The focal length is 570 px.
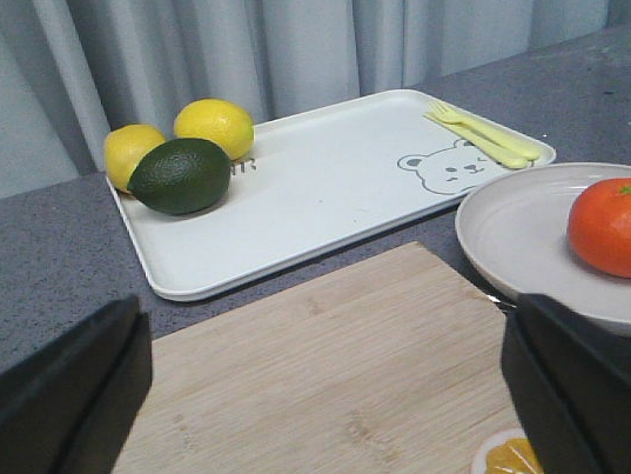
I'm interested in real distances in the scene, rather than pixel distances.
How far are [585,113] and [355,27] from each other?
29.4cm

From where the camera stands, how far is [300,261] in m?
0.431

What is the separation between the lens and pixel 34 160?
0.586 m

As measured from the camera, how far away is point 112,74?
0.617m

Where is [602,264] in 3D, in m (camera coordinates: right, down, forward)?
(0.184, 0.017, 0.372)

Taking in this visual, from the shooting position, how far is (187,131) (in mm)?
567

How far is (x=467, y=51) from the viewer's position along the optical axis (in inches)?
31.98

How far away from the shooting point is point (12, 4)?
537 mm

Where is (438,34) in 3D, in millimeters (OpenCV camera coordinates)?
(170, -278, 777)

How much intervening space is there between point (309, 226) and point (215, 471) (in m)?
0.234

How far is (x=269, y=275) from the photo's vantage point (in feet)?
1.415

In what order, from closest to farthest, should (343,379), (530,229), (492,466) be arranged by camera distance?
(492,466)
(343,379)
(530,229)

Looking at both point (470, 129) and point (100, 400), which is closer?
point (100, 400)

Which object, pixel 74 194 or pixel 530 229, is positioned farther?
pixel 74 194

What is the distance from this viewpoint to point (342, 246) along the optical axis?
0.442 m

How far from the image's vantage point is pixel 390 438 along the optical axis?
285 mm

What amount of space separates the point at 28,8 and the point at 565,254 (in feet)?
1.712

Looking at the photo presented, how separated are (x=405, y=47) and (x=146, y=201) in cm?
43.1

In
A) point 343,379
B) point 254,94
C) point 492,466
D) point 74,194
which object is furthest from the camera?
point 254,94

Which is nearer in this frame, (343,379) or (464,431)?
(464,431)

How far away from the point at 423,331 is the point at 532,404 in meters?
0.247

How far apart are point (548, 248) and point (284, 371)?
21.9 cm

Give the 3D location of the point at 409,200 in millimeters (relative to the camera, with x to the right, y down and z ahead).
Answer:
(82, -32, 497)
